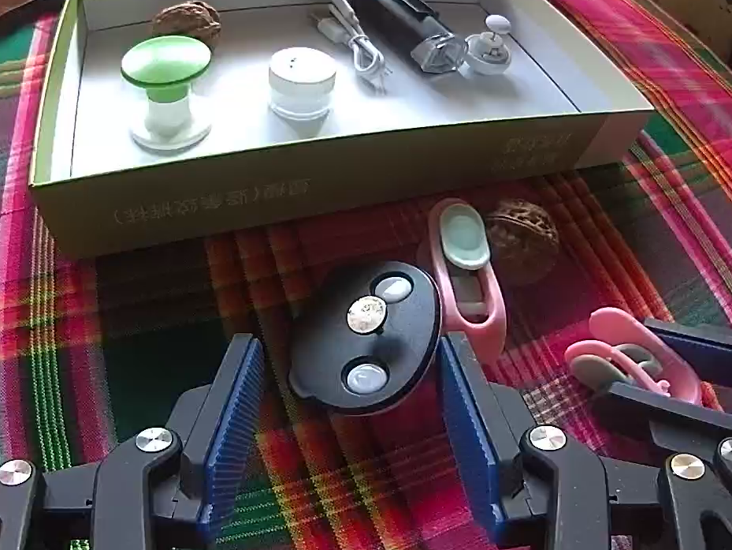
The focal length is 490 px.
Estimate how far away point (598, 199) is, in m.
0.192
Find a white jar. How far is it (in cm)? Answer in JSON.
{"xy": [301, 80], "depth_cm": 17.6}
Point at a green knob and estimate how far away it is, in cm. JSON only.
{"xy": [167, 80], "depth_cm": 14.8}
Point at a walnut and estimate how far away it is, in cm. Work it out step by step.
Pixel: (522, 238)
Edges: (515, 199), (533, 283)
Span in pixels = sqrt((533 - 515)**2 + (283 - 199)**2) = 86 px
True span ~ 2.7 cm
Distance = focal length * true span / span in pixels = 490 * 2.7 / 86 = 15.4 cm
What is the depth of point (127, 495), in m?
0.062
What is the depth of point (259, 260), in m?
0.150
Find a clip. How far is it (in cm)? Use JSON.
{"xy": [624, 357], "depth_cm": 12.6}
